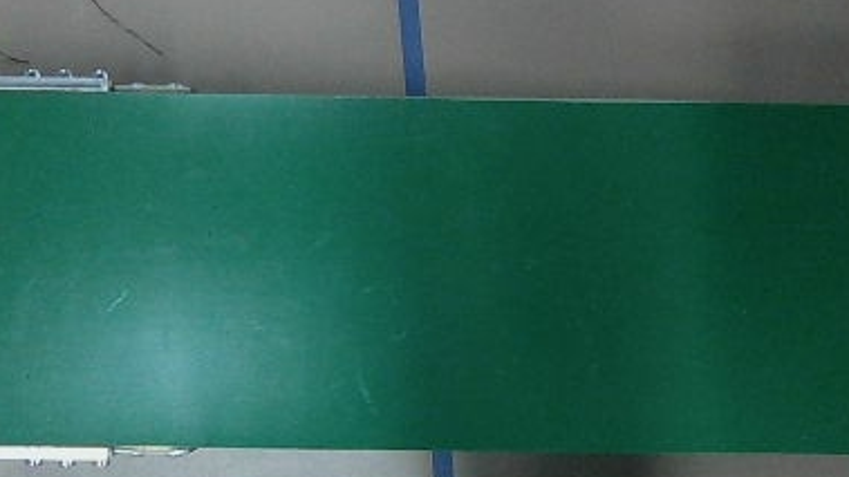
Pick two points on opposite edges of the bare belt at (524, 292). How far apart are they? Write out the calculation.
Physical size ≈ 15.0 cm
Opposite edges: (523, 452), (526, 102)
Size in the image = √((526 - 523)² + (452 - 102)²) = 350 px
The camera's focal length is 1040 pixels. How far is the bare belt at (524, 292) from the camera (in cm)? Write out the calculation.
Distance from the camera = focal length · physical size / size in the image = 1040 · 15.0 / 350 = 44.6 cm
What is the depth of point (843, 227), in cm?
44.8
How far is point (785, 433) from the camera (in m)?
0.448
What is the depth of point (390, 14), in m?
0.507
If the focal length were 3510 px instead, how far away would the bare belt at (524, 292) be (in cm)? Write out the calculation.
Distance from the camera = focal length · physical size / size in the image = 3510 · 15.0 / 350 = 150.4 cm
